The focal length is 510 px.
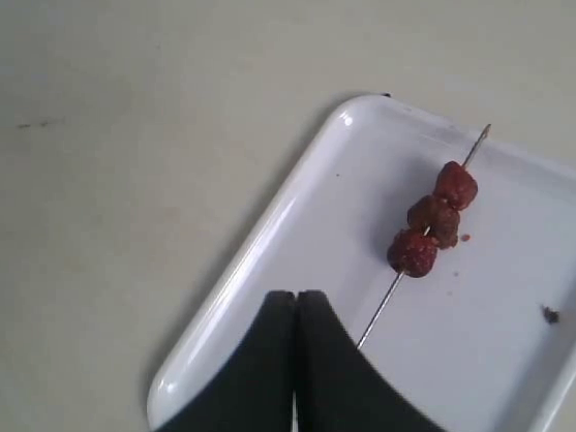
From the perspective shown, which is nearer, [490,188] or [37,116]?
[490,188]

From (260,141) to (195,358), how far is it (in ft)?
0.518

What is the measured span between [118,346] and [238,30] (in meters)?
0.266

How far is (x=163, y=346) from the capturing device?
34.8cm

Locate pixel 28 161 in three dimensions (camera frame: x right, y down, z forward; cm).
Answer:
(-23.2, -4.9, 46.0)

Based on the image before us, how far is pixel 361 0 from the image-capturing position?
1.279ft

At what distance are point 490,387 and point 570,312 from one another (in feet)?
0.186

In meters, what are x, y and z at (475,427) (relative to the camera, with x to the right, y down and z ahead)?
(0.096, 0.108, 0.268)

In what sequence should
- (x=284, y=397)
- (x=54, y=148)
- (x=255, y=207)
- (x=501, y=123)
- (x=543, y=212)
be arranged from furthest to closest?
1. (x=54, y=148)
2. (x=255, y=207)
3. (x=501, y=123)
4. (x=543, y=212)
5. (x=284, y=397)

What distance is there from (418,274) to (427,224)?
2.9 centimetres

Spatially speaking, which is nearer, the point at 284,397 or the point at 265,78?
the point at 284,397

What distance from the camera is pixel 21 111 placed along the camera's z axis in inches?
19.27

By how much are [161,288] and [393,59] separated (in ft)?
0.763

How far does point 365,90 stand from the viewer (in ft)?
1.183

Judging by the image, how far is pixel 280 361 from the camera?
0.087m

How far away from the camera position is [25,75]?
0.507m

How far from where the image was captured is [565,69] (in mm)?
316

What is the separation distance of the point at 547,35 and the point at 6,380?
448 mm

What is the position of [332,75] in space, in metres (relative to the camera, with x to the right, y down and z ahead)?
(0.033, -0.105, 0.375)

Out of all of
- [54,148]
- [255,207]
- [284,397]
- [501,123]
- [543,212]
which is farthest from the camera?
[54,148]

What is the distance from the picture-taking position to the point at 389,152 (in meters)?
0.335

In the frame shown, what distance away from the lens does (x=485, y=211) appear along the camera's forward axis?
0.300 metres
